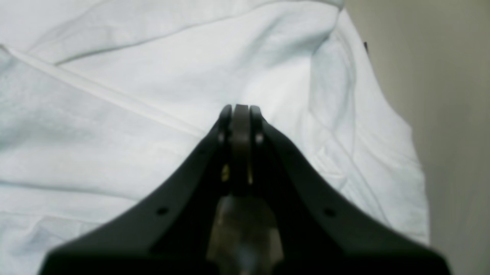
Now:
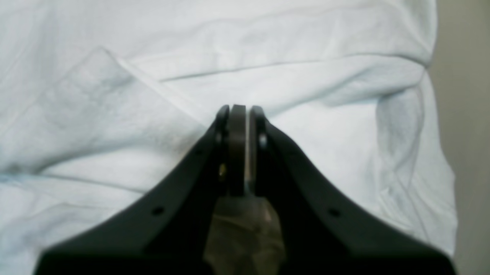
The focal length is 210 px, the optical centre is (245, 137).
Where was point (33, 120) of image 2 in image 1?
out of view
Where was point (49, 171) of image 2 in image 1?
out of view
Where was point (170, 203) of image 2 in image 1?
on the gripper
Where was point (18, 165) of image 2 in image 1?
out of view
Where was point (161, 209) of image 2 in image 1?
on the gripper
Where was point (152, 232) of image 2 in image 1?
on the gripper
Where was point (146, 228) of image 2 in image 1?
on the gripper
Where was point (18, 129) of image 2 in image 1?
out of view
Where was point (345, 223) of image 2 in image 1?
on the gripper
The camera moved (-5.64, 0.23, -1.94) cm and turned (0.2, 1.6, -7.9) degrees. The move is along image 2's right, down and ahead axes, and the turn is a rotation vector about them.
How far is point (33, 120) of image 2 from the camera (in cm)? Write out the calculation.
In image 1: out of view, so can't triangulate
Estimated depth ≈ 11.7 cm
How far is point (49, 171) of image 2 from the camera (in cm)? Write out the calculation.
In image 1: out of view, so can't triangulate
Estimated depth ≈ 12.1 cm
